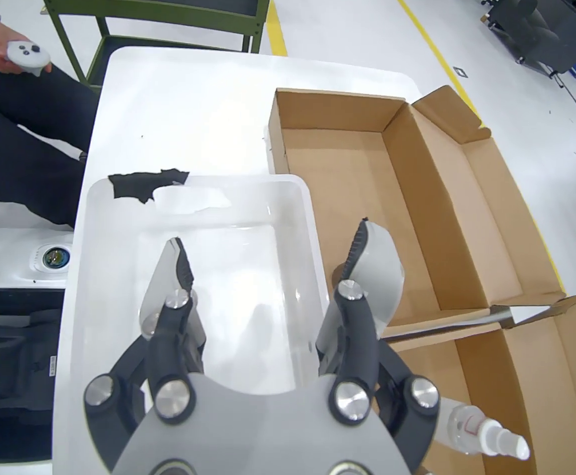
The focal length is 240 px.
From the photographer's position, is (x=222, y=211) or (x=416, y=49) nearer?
(x=222, y=211)

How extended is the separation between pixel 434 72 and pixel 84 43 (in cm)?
222.0

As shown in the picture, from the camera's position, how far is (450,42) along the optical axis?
6.577 feet

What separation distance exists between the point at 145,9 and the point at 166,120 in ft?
2.022

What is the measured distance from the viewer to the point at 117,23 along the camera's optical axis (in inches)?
44.12

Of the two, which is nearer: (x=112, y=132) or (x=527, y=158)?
(x=112, y=132)

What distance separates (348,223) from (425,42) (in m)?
2.414

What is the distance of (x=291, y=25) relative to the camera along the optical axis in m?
1.492

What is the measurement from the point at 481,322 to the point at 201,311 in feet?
1.019

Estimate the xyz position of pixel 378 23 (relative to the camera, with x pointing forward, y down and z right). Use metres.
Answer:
(1.776, -1.660, 0.703)

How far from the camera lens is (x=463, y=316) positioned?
0.259 metres

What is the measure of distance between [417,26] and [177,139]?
2644 millimetres

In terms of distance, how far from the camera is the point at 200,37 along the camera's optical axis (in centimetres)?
121.9

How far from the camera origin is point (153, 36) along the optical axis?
1.135m

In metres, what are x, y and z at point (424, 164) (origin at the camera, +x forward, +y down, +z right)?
(0.345, -0.105, 0.194)

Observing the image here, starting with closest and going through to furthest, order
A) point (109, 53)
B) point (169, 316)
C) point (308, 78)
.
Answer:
point (169, 316), point (308, 78), point (109, 53)

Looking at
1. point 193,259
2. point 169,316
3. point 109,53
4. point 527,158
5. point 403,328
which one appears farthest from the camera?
point 527,158

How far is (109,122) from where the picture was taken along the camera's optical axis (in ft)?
1.034

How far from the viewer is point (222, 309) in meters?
0.270

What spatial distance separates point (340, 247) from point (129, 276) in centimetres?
25.9

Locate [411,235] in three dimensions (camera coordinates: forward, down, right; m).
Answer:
(0.361, -0.003, 0.182)

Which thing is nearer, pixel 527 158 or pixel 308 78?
pixel 308 78

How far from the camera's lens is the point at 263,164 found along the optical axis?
35.0 centimetres
